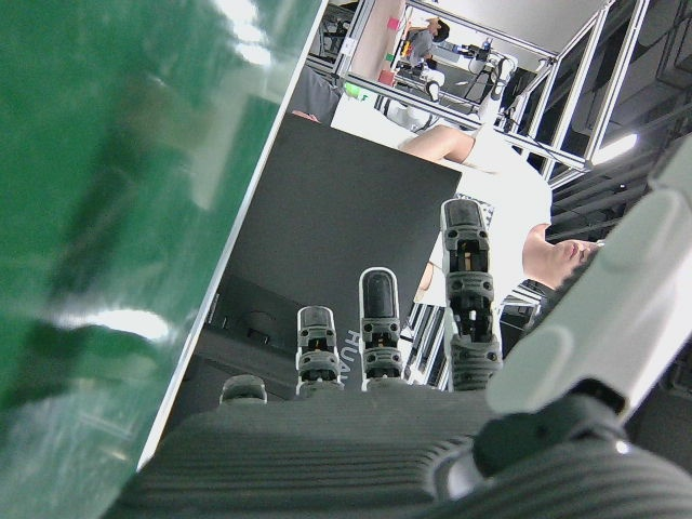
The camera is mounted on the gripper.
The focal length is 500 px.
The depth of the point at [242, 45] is 148 mm.
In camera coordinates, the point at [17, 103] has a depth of 68 mm.
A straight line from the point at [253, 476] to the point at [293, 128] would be 556 mm long.
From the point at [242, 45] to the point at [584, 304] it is 122 mm.
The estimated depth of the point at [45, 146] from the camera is 77 mm.
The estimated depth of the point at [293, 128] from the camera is 594 mm.
